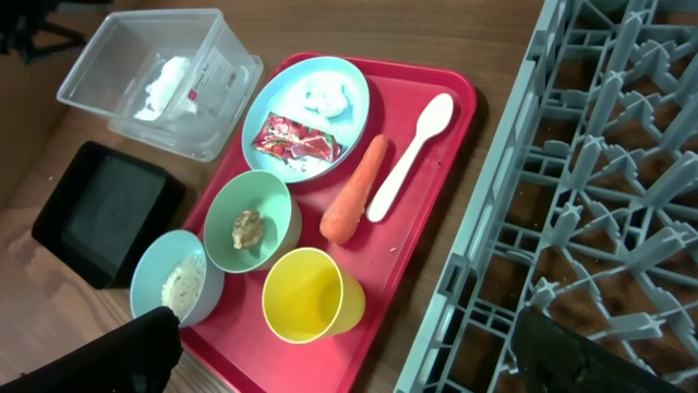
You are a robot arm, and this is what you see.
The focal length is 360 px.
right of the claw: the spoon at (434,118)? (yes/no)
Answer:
Yes
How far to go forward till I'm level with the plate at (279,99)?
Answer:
43.2 centimetres
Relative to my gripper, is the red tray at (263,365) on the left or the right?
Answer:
Left
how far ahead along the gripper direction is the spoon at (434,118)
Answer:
31.2 centimetres
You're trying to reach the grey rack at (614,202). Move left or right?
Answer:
Right
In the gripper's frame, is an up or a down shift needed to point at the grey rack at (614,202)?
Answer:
Down
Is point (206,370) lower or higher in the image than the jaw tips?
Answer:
Lower
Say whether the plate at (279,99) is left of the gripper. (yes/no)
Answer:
Yes
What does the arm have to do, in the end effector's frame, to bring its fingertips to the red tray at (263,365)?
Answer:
8.8 centimetres to the left, 24.5 centimetres down, 19.1 centimetres forward
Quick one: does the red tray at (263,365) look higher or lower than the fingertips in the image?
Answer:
Lower
